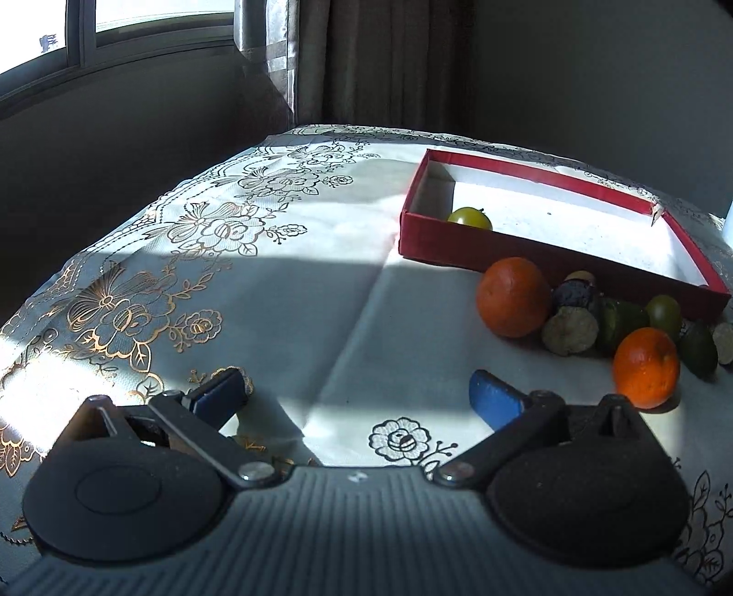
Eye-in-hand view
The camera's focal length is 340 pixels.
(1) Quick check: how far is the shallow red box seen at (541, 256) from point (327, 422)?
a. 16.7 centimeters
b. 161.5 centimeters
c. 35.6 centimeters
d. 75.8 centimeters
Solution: a.
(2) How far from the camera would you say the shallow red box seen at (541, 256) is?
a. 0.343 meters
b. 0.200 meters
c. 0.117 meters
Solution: b.
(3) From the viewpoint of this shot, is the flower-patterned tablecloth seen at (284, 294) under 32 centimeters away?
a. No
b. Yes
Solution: b.
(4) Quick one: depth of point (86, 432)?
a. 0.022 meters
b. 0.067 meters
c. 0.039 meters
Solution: b.
